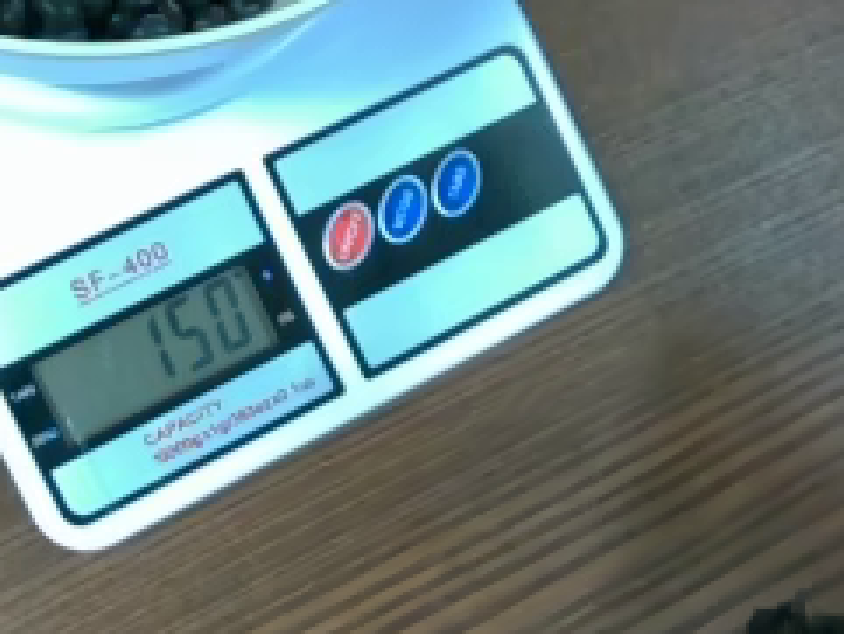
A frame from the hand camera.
Input: Do you know how wide the display seen at (201, 331) is? Measure in cm. A rough figure will do. Say it as you would aloud.
Output: Two centimetres.
Input: The display seen at (201, 331) length? Measure in cm. A rough figure will do. Say it as you would aloud.
Output: Five centimetres.
Input: Depth to the display seen at (201, 331), please. Measure in cm. A rough figure will do. Say it as you would aloud.
Output: Twenty-five centimetres.
